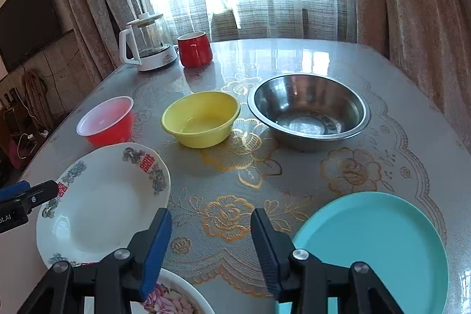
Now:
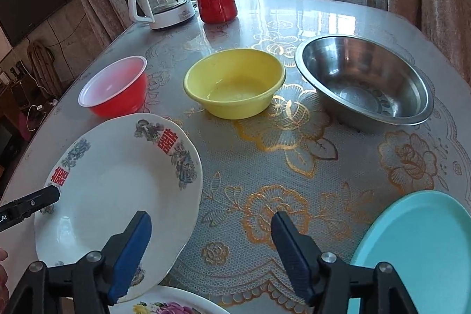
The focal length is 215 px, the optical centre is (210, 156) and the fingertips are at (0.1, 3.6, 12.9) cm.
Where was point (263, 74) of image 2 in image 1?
[224, 111]
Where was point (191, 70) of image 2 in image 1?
[168, 109]
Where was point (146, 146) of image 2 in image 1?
[130, 168]
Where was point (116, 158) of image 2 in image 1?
[107, 177]
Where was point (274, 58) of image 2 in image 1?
[233, 98]
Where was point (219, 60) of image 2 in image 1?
[191, 101]
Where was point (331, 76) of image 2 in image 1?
[282, 110]
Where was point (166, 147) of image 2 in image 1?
[145, 167]
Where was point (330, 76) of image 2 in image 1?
[281, 111]
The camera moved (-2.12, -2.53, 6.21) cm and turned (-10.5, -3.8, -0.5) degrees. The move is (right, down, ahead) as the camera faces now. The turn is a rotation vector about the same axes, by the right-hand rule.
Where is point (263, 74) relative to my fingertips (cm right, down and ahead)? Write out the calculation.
Match in image 1: (224, 111)
Lens distortion: too large to triangulate
Estimated depth ≈ 24.9 cm
Right of the camera ≈ 6.7 cm
Down from the camera ≈ -10.3 cm
From the fingertips = (right, down, depth) - fingertips = (6.7, -10.3, 24.9) - (0.1, 3.6, 12.9) = (6.6, -13.9, 12.0) cm
Between the fingers? no
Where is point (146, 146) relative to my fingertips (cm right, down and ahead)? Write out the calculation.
Match in image 1: (130, 168)
Lens distortion: small
Without the rotation = (130, 168) rotated by (10.5, 3.8, 0.5) degrees = (145, 128)
Shift in y = 128 - 146 = -18 px
Pixels from centre = 128 - 156 = -28 px
Depth = (focal length × move down - pixels from centre × move ahead) / shift = (215 × (-2.53) - (-28) × 6.21) / (-18) = (-543.95 - (-173.88)) / (-18) = -370.07 / (-18) = 20.6 cm
Right of the camera ≈ -6.4 cm
Down from the camera ≈ -0.9 cm
From the fingertips = (right, down, depth) - fingertips = (-6.4, -0.9, 20.6) - (0.1, 3.6, 12.9) = (-6.5, -4.5, 7.7) cm
Between the fingers? no
